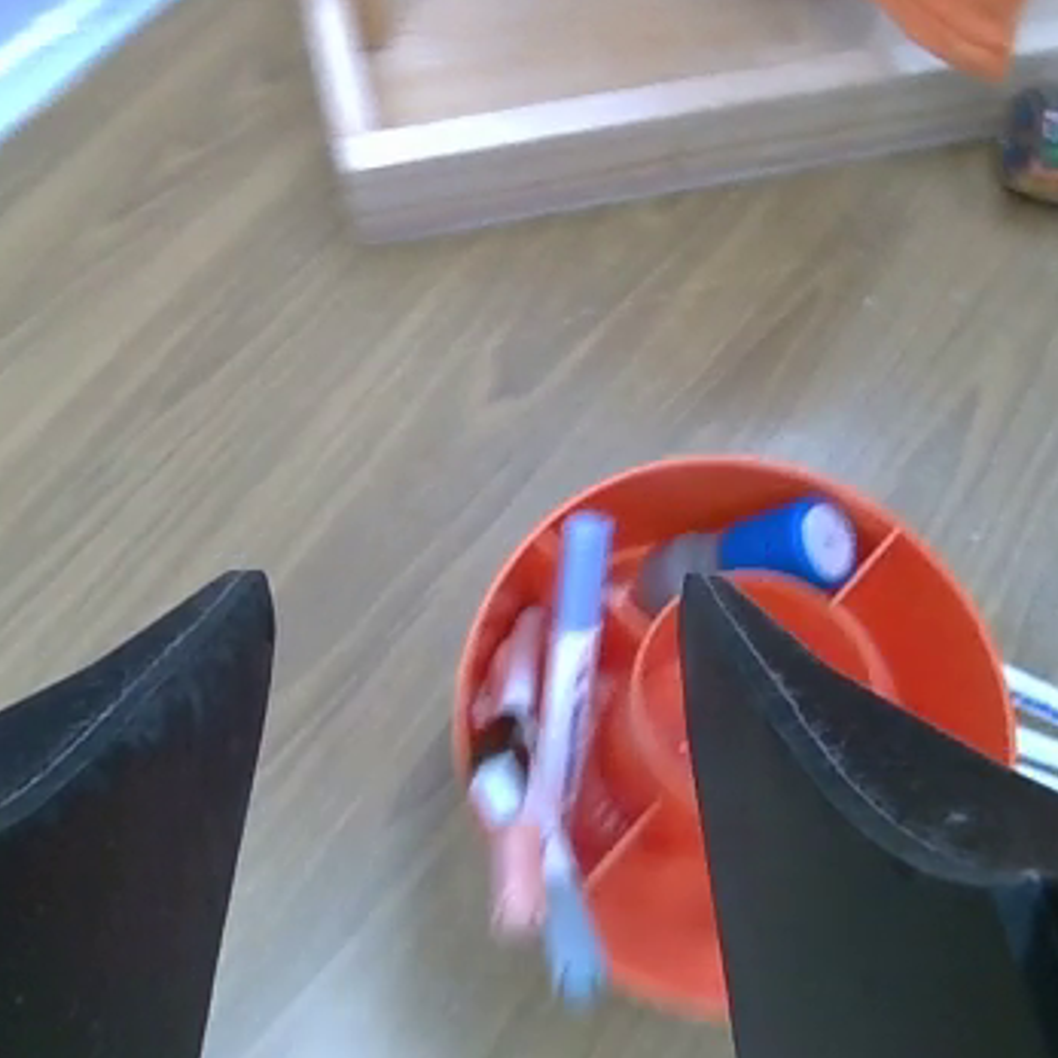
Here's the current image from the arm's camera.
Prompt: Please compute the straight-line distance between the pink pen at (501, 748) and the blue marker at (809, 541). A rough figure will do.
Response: 0.11 m

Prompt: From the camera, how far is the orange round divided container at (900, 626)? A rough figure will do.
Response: 0.36 m

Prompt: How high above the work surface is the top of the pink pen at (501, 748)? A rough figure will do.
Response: 0.12 m

